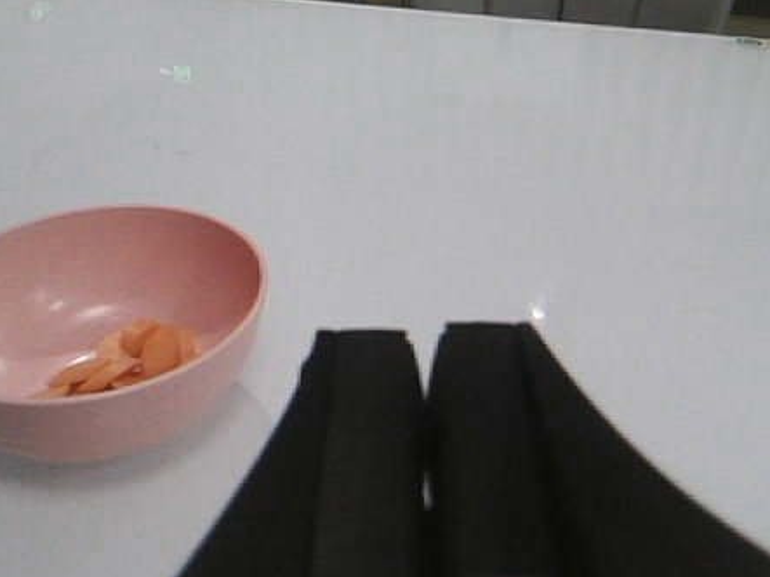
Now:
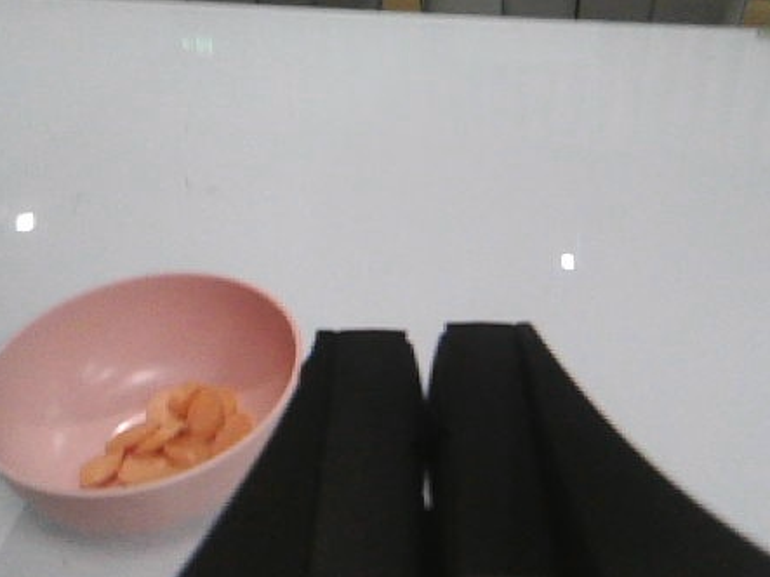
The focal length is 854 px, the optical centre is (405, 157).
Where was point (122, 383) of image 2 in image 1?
[73, 317]
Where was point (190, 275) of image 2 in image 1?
[153, 209]
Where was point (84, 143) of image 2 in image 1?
[50, 102]
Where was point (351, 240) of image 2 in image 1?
[325, 201]
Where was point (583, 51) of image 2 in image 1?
[566, 43]
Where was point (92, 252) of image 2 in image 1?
[52, 201]
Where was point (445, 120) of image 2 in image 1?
[426, 98]
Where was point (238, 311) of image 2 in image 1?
[203, 250]
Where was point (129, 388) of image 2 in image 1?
[80, 323]
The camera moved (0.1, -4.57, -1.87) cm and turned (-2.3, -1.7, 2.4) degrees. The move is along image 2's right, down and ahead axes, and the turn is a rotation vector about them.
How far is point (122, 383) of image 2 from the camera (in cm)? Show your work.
Match in image 1: (73, 317)
Lens distortion: small
Without the rotation = (73, 317) rotated by (2.3, 1.7, -2.4) degrees = (110, 293)
Parallax in y = 293 - 383 = -90 px
Pixels from centre = 293 - 157 = 136 px
Depth = (focal length * move down - pixels from centre * move ahead) / parallax = (854 * (-4.57) - 136 * (-1.87)) / (-90) = (-3902.78 - (-254.32)) / (-90) = -3648.46 / (-90) = 40.5 cm
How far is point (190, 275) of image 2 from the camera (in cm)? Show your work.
Match in image 1: (153, 209)
Lens distortion: small
Without the rotation = (153, 209) rotated by (2.3, 1.7, -2.4) degrees = (182, 184)
Parallax in y = 184 - 275 = -91 px
Pixels from centre = 184 - 157 = 27 px
Depth = (focal length * move down - pixels from centre * move ahead) / parallax = (854 * (-4.57) - 27 * (-1.87)) / (-91) = (-3902.78 - (-50.49)) / (-91) = -3852.29 / (-91) = 42.3 cm
